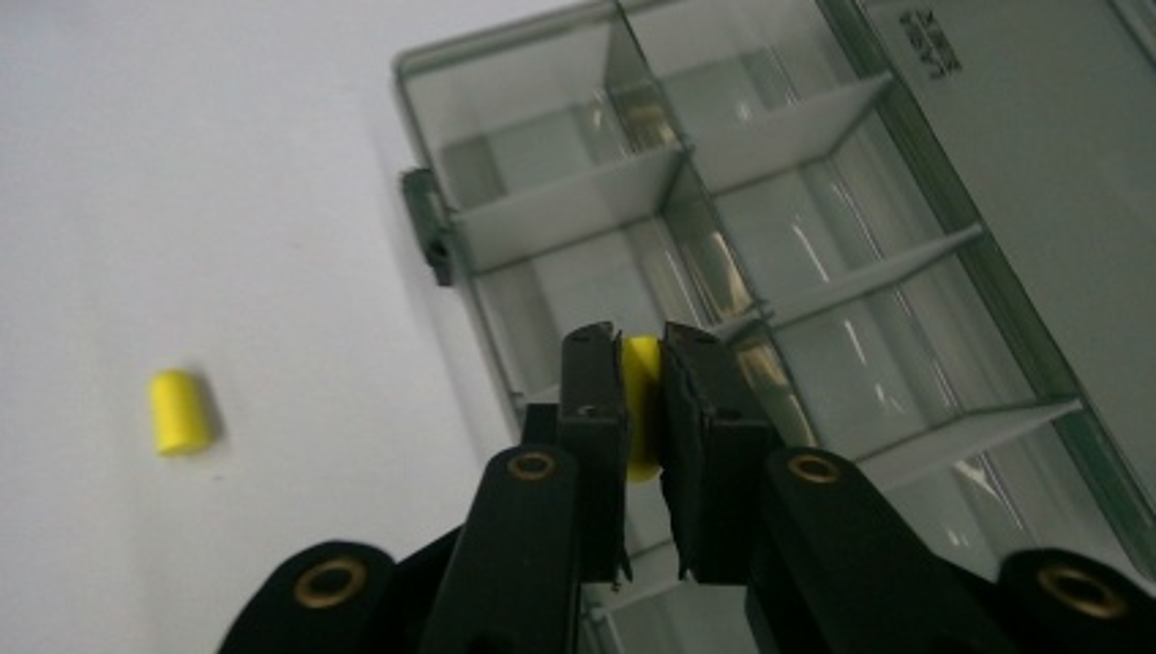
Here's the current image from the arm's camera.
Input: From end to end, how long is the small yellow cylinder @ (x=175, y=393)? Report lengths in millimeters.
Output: 25 millimetres
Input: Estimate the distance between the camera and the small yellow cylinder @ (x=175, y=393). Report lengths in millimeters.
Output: 167 millimetres
